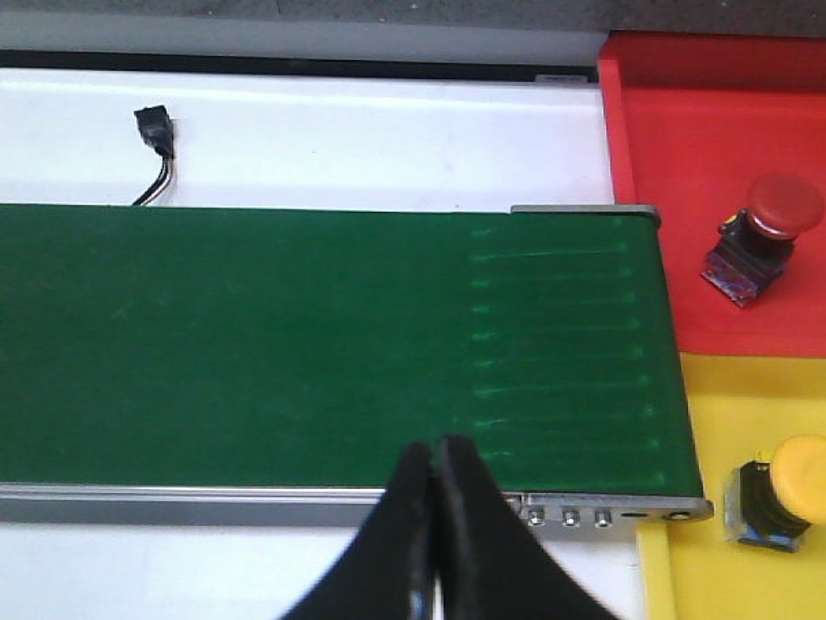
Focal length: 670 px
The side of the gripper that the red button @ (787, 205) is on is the right.
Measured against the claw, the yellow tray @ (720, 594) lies right.
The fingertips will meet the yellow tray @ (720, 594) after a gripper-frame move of 13.4 centimeters to the right, 17.2 centimeters down and 16.1 centimeters forward.
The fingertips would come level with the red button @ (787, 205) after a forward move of 24.7 centimeters.
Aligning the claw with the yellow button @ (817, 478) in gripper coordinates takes 15.3 centimeters to the right and 9.1 centimeters down.
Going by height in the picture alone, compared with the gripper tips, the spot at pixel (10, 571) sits lower.
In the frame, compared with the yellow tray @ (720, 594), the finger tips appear higher.
